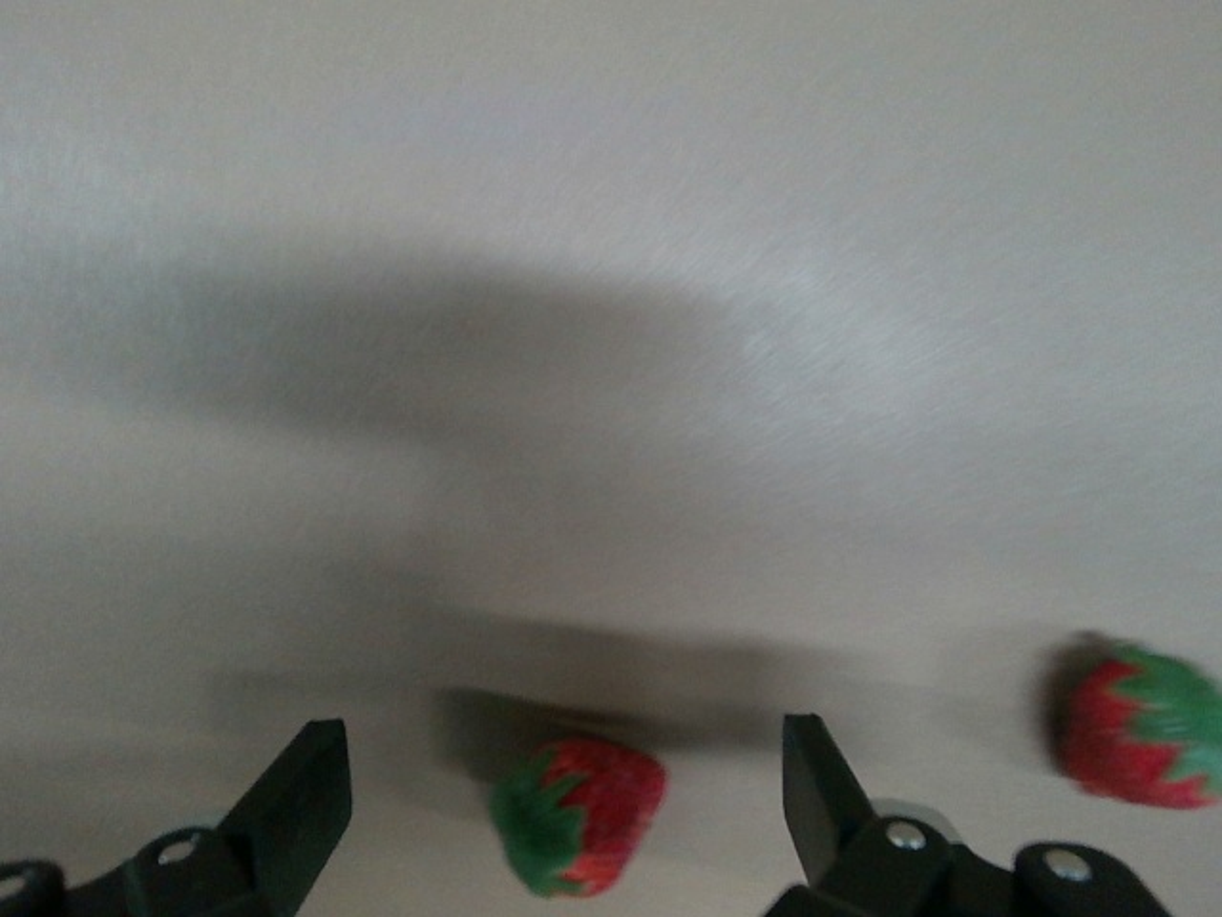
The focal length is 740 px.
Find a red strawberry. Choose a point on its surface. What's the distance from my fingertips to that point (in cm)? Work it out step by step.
Where the fingertips would meet: pixel (567, 730), depth: about 16.4 cm
Red strawberry: pixel (569, 816), depth: about 15.1 cm
Ahead = object depth - fingertip depth = 15.1 - 16.4 = -1.3 cm
Right of the fingertips: about 0.1 cm
Down from the fingertips: about 1.3 cm
Straight-line distance = sqrt(ahead^2 + right^2 + down^2) = sqrt((-1.3)^2 + 0.1^2 + 1.3^2) = 1.8 cm
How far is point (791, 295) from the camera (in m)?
0.154
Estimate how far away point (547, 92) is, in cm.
14.6
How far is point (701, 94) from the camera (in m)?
0.147
